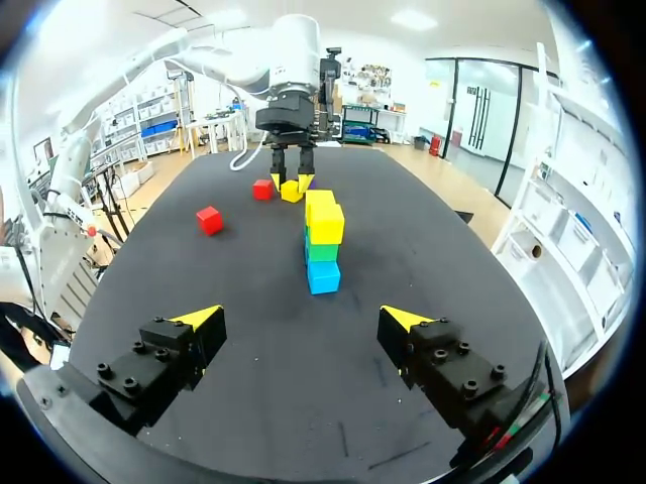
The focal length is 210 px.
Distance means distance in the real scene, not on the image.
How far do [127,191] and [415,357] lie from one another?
130.66 inches

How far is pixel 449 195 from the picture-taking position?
2318mm

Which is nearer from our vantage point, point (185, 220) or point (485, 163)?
point (185, 220)

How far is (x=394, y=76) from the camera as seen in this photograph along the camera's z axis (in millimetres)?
3496

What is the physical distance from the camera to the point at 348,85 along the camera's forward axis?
3.65m

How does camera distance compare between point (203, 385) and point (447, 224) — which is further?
point (447, 224)

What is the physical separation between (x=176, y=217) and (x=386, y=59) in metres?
5.14

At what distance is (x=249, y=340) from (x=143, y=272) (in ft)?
0.64

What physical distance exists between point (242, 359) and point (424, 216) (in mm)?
384

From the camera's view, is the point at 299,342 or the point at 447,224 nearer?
the point at 299,342

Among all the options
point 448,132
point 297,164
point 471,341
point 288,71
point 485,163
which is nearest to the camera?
point 471,341

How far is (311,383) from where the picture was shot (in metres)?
0.15

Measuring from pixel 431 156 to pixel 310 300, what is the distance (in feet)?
15.46

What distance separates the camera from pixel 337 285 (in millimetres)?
229

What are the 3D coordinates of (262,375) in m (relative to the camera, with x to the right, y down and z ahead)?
(-0.041, 0.125, 0.156)

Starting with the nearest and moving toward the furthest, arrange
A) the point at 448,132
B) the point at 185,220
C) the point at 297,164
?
1. the point at 185,220
2. the point at 297,164
3. the point at 448,132

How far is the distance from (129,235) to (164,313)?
22.4cm

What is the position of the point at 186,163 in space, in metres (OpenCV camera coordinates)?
(-2.031, -1.176, 2.968)

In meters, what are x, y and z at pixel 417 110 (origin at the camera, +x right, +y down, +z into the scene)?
(2.604, -2.999, 4.004)

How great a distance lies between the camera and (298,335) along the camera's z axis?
0.19 meters

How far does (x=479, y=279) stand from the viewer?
0.792 feet

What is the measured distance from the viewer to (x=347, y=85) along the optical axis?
364.5 cm

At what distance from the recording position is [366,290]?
23.7 centimetres
